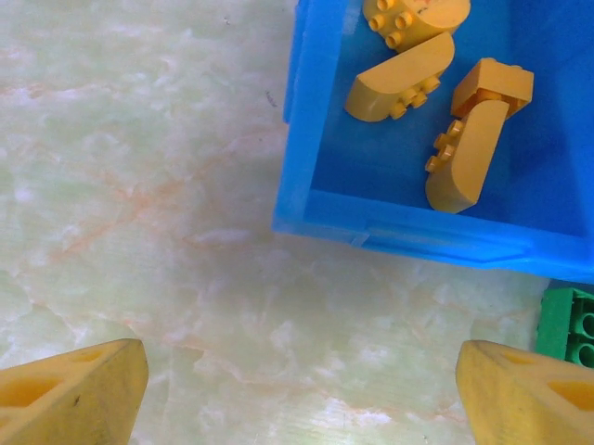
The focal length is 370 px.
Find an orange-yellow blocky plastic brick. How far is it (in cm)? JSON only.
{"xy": [401, 82], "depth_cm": 19.5}
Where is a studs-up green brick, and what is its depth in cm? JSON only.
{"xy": [566, 326], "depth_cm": 18.5}
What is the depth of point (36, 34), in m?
0.216
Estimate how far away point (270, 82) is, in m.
0.225
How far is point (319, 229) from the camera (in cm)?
15.8
